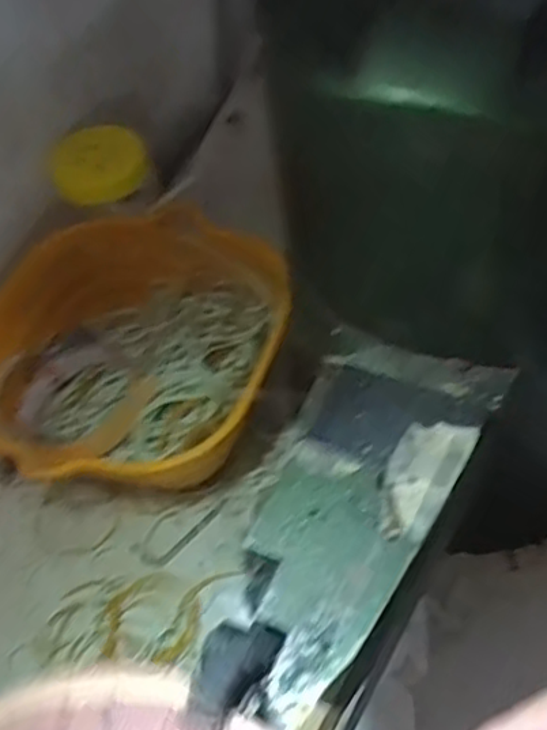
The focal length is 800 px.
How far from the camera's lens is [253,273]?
58.9 cm

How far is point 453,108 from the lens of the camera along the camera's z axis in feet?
0.895

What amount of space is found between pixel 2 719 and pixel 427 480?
186 mm

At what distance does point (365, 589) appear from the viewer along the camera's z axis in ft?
1.000

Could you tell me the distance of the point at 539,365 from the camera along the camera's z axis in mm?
498

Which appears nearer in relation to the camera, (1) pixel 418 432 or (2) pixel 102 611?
(1) pixel 418 432

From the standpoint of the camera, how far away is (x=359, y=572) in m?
0.309

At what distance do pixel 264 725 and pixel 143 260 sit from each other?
0.400 metres

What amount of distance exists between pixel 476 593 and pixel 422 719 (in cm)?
8.1

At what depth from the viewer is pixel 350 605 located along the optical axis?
30.2 centimetres

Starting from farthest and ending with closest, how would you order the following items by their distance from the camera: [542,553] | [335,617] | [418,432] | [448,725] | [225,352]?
[225,352] → [542,553] → [448,725] → [418,432] → [335,617]

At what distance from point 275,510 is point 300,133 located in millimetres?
179

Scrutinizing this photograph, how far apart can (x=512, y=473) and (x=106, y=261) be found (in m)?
0.336

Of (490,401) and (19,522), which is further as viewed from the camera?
(19,522)

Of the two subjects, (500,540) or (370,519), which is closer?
(370,519)

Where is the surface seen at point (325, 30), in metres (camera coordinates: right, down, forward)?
(0.019, -0.122, 0.296)

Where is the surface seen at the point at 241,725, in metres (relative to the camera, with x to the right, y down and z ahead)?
(-0.011, 0.124, 0.274)

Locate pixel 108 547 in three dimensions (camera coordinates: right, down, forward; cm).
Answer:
(-10.7, 11.9, 53.2)

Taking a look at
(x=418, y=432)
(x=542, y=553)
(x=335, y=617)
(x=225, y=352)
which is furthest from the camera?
(x=225, y=352)

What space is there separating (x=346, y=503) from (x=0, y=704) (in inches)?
6.00

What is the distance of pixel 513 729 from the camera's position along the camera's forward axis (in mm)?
263

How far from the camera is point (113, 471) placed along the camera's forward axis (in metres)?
0.478

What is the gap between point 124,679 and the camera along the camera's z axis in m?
0.304
